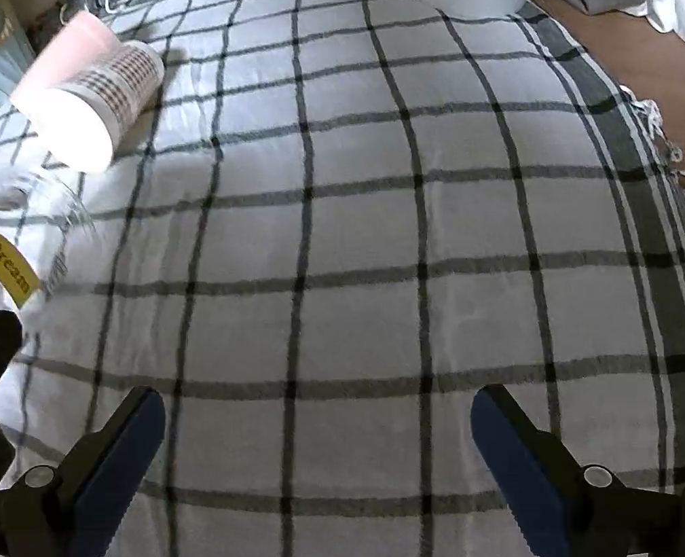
What's farther from the viewpoint: the surface at 610,147 or the surface at 225,26?
Options: the surface at 225,26 | the surface at 610,147
Answer: the surface at 225,26
Need depth of the surface at 167,276 from the camera.
Options: 80 mm | 358 mm | 132 mm | 217 mm
Answer: 217 mm
Which one is closer to the lens, the surface at 389,111 or the surface at 390,520, in this image?
Options: the surface at 390,520 | the surface at 389,111
Answer: the surface at 390,520
Compute the depth of the surface at 455,82 in camera coordinates.
Options: 129 mm | 248 mm
Answer: 248 mm
Calculate the distance from the surface at 286,354 to the surface at 167,276.
Options: 39 mm | 84 mm | 178 mm | 18 mm
Answer: 84 mm
If you stretched a string from the surface at 225,26 straight to the surface at 389,111, how long would it be?
Options: 506 mm | 320 mm | 203 mm | 798 mm
Answer: 203 mm
